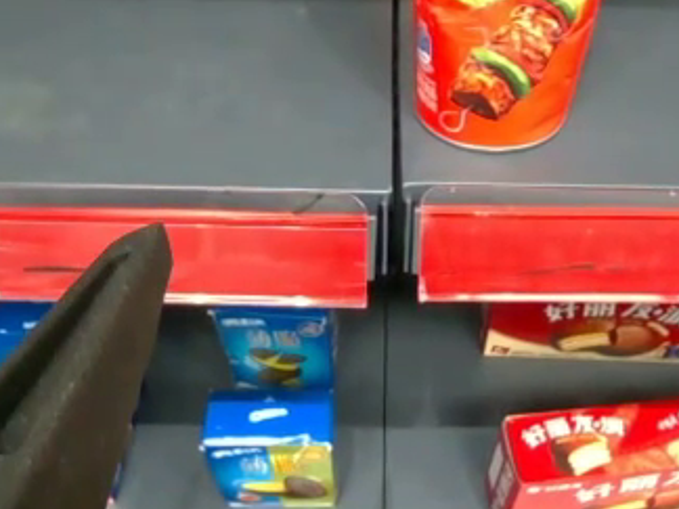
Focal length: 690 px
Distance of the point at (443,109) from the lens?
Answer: 271 mm
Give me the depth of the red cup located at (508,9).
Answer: 235 mm
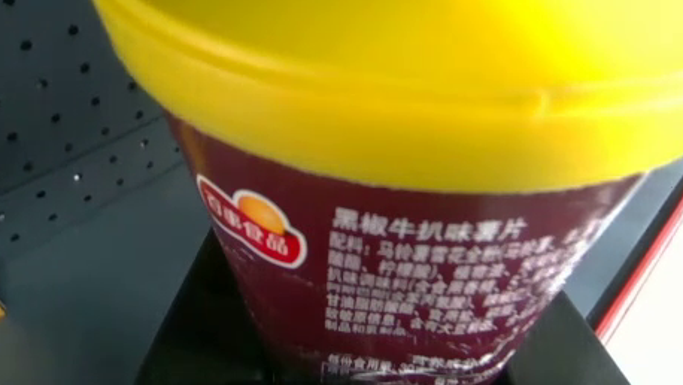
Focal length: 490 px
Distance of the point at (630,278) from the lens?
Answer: 382 mm
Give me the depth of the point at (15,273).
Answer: 308 mm
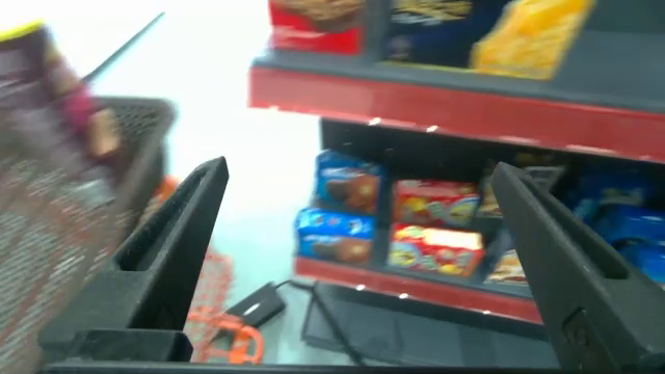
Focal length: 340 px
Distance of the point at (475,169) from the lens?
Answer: 665 mm
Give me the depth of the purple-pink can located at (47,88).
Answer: 294 mm
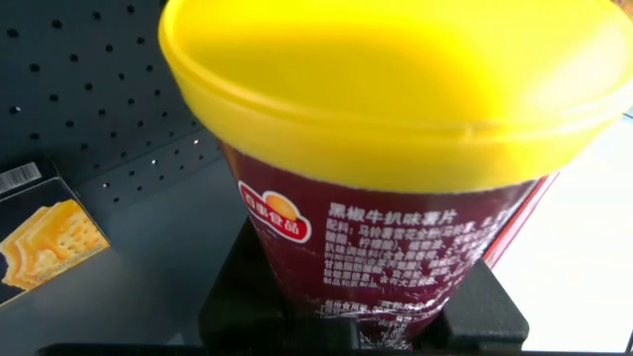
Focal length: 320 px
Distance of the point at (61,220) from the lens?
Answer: 269 mm
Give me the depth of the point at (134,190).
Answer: 350 mm
